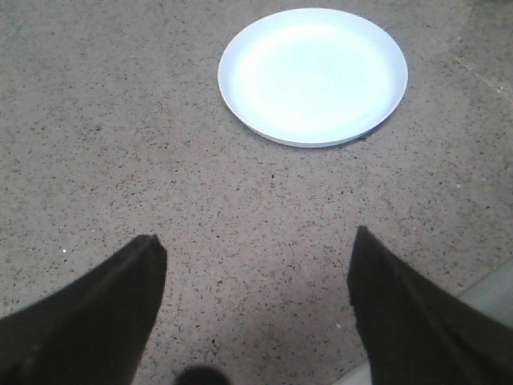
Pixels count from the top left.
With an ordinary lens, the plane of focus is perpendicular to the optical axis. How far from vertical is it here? 60 degrees
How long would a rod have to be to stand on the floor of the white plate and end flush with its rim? 0.6 inches
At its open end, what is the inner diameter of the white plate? 6.9 inches
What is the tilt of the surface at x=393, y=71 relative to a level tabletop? 39 degrees
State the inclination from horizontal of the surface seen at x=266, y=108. 2 degrees
